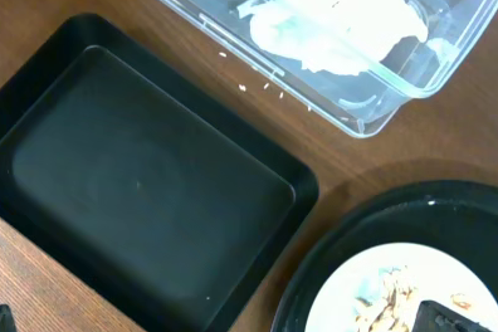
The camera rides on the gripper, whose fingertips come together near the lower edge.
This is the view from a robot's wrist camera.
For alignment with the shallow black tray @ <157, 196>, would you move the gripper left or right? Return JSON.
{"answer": "left"}
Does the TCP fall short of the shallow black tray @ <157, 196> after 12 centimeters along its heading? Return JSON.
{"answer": true}
